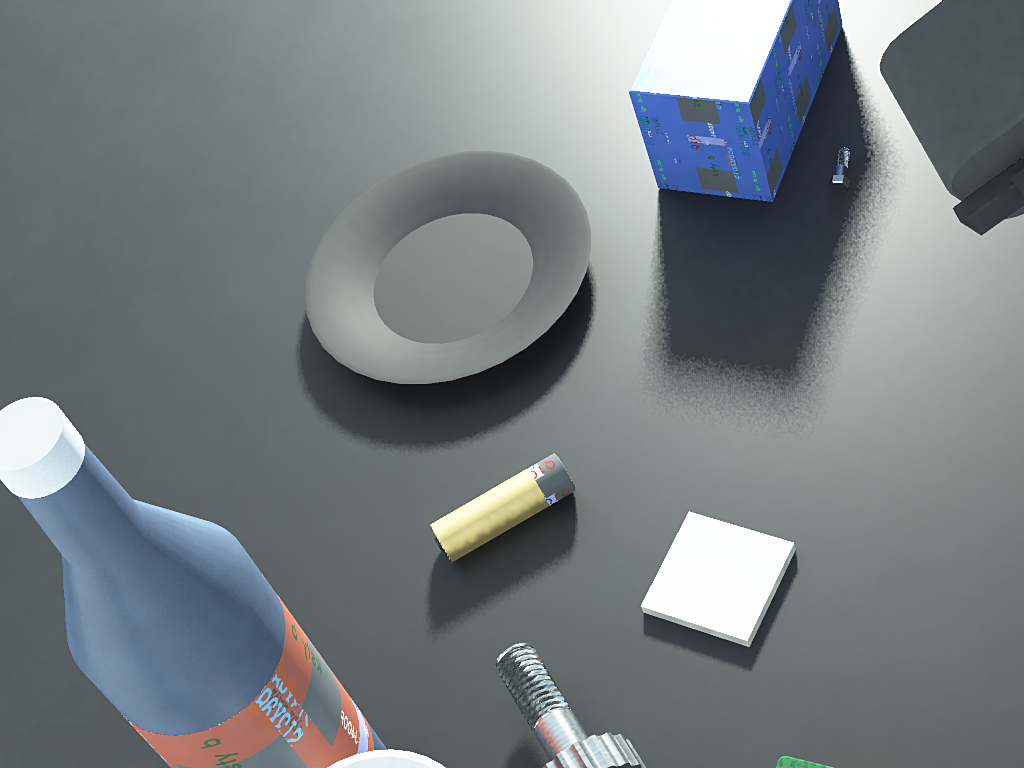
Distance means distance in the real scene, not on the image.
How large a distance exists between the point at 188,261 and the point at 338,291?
0.367ft

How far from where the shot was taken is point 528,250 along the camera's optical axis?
1046 millimetres

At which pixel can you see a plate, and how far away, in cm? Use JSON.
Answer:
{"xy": [448, 267], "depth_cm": 105.4}

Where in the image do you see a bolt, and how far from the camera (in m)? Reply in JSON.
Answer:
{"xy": [840, 177], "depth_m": 1.011}

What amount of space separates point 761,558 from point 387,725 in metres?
0.19

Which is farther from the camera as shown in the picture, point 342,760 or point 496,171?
point 496,171

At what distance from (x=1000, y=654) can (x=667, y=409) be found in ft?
0.69

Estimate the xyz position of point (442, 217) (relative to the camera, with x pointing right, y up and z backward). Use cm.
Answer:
(-3.8, 9.2, -107.7)

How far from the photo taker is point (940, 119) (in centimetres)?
52.8

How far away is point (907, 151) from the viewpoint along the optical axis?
3.353ft

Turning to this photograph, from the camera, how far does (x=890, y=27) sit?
107.8 centimetres

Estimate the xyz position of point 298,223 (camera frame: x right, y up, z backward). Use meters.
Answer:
(-0.122, 0.091, -1.110)

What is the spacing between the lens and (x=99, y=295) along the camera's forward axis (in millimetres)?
1118

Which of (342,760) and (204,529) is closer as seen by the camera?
(204,529)

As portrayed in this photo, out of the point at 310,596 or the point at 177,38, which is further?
the point at 177,38

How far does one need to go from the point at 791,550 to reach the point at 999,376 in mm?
134

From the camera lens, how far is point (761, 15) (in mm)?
1001

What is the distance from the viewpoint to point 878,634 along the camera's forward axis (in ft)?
2.83

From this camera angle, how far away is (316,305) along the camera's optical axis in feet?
3.44
